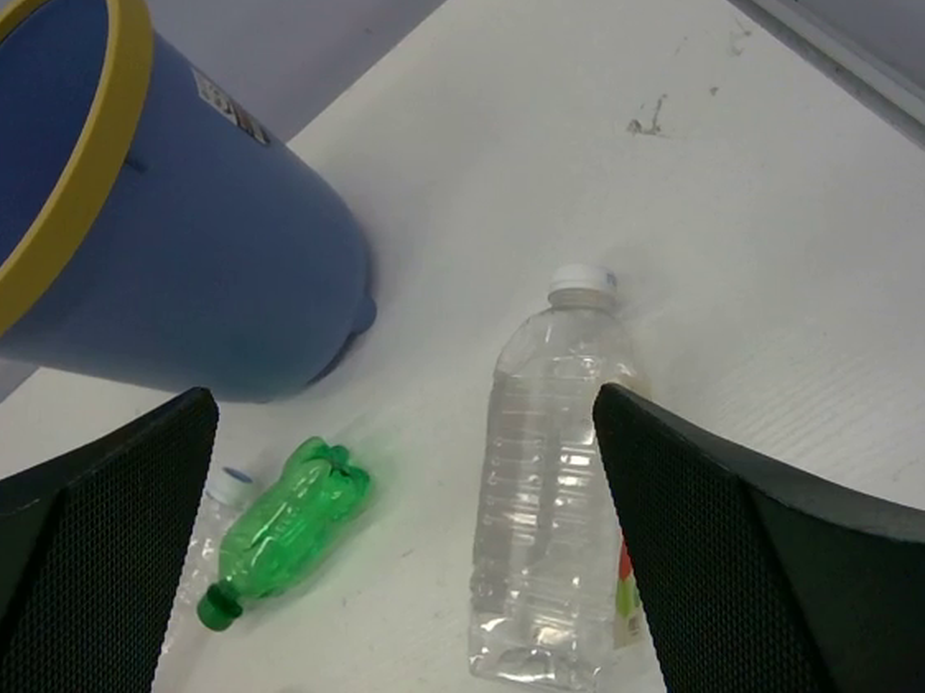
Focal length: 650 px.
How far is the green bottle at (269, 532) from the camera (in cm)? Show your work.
Physical size ≈ 6.4 cm
Endpoints: (245, 512), (314, 569)
Size in the image = sqrt((314 - 245)^2 + (569 - 512)^2) = 89 px
Distance from the camera = focal length * physical size / size in the image = 650 * 6.4 / 89 = 46.7 cm
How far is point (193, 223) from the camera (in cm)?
36.2
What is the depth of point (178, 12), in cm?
57.1
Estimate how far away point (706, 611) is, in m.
0.095
